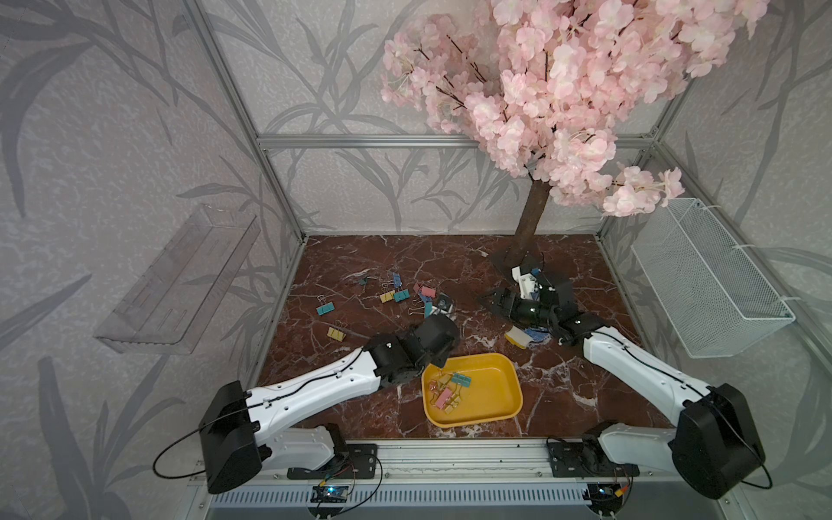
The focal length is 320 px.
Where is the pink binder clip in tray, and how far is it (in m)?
(442, 400), 0.801 m
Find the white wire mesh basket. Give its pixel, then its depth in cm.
(729, 309), 60.2 cm
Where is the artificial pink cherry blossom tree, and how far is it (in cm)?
(535, 90), 48.1 cm
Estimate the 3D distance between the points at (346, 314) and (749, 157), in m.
1.095
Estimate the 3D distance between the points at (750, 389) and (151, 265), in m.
1.275
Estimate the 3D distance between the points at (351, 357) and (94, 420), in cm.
45.2
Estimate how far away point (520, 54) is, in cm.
43.5
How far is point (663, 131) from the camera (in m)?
0.924
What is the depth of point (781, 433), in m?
0.631
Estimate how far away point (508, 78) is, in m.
0.467
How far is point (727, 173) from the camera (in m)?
0.750
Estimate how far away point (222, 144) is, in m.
0.846
